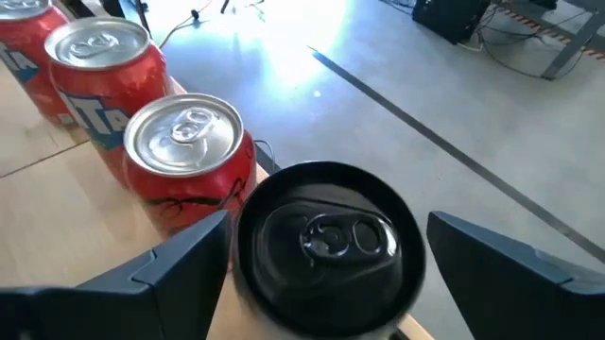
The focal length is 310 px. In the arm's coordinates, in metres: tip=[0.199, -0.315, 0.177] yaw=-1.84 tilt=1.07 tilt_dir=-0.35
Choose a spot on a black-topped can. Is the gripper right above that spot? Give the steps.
Black-topped can: pixel (326, 240)
Where the gripper would land: (337, 222)
Offset right in the picture ≈ -0.007 m
Offset up in the picture ≈ -0.014 m
Picture right, in the arm's axes = (cos(yaw), sin(yaw)) = (cos(-1.84), sin(-1.84)) = (-0.266, -0.964)
Picture up, in the arm's axes = (-sin(yaw), cos(yaw)) = (0.964, -0.266)
Move = offset right × picture right + offset up × picture up = -0.007 × (-0.266, -0.964) + (-0.014) × (0.964, -0.266) = (-0.012, 0.010) m
Target = tip + move = (0.199, -0.315) + (-0.012, 0.010) = (0.187, -0.305) m
Length of the move = √((-0.012)² + 0.010²) = 0.016 m
Lined up (within 0.02 m)? 0.016 < 0.02, so yes
